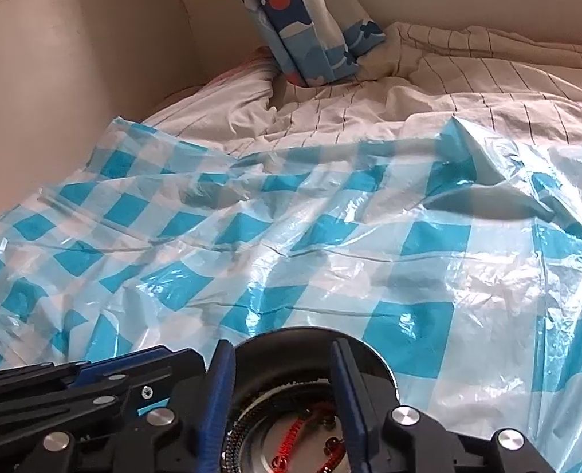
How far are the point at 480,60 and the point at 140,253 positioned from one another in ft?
2.442

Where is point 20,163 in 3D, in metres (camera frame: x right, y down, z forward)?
(-0.652, -0.194, 0.660)

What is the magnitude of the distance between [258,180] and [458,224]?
11.05 inches

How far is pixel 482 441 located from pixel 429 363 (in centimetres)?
12.5

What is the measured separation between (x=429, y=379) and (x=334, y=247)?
15.9 cm

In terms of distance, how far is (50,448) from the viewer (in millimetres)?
55

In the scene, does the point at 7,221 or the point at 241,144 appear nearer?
the point at 7,221

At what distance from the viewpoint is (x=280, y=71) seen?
0.826m

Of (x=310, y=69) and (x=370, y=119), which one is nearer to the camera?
(x=370, y=119)

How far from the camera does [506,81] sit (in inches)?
21.00

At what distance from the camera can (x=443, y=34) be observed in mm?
720

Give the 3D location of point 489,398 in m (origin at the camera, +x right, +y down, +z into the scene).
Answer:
(0.106, 0.083, 0.151)

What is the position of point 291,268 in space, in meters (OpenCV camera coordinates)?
(0.001, 0.028, 0.303)

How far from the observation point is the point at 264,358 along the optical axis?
0.608 feet

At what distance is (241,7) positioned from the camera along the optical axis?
96.1cm

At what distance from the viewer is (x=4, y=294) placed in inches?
13.08

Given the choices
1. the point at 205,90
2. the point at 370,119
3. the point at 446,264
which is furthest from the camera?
the point at 205,90

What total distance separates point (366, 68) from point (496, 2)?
40.3cm

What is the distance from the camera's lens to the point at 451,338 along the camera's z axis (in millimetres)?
191

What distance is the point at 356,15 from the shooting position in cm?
77.6

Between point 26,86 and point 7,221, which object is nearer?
point 7,221

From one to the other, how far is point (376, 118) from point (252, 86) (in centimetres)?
30.9

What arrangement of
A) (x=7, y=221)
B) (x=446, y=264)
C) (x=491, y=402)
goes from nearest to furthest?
(x=491, y=402)
(x=446, y=264)
(x=7, y=221)
